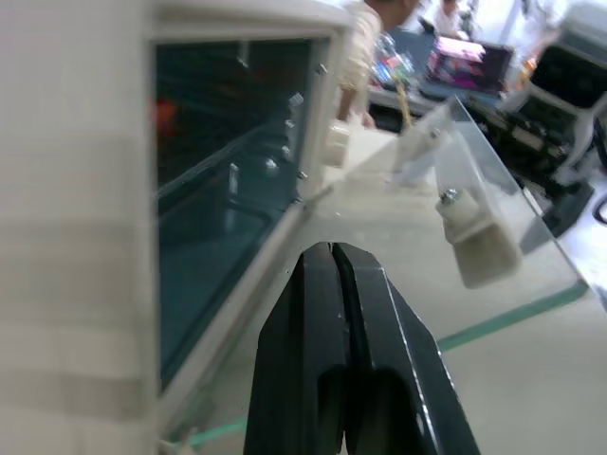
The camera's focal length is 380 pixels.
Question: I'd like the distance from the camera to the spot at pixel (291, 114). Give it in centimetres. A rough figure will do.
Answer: 36

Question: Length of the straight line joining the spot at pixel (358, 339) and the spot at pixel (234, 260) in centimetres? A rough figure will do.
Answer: 28

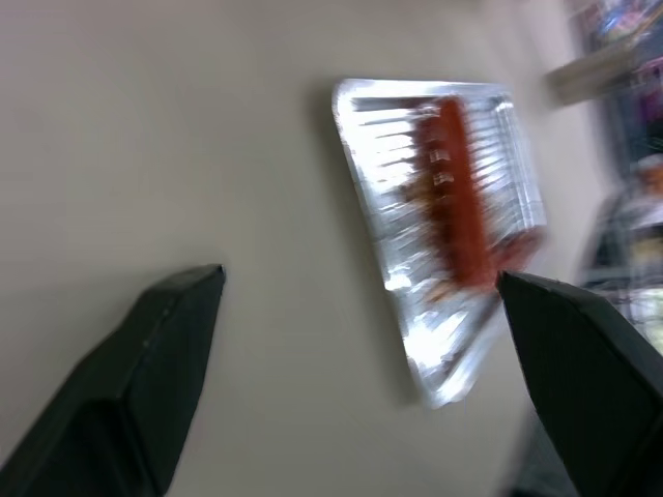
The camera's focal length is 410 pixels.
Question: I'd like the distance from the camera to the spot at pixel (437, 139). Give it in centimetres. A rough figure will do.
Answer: 21

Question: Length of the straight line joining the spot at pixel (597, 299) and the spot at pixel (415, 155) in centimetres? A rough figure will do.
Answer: 14

